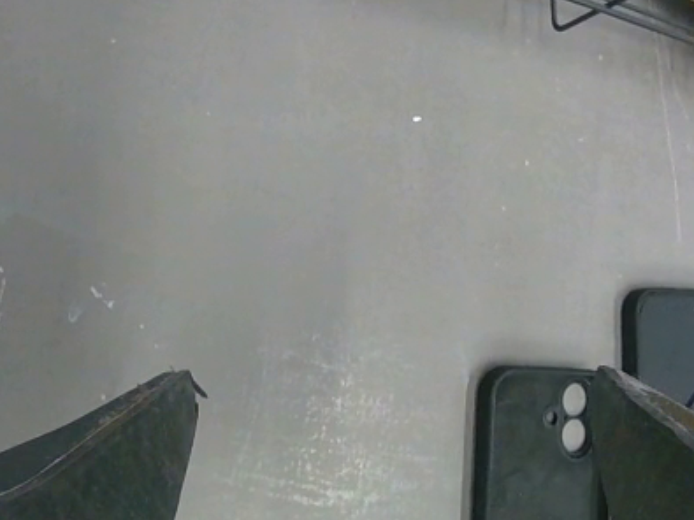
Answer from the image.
Along the camera's viewing axis, the surface at [675, 187] is 378 millimetres out.
Between the surface at [213, 57] and the surface at [675, 187], the distance is 260 millimetres.
From the lens, the surface at [192, 476] is about 258 millimetres away.
The surface at [213, 57] appears at a camera distance of 279 millimetres.
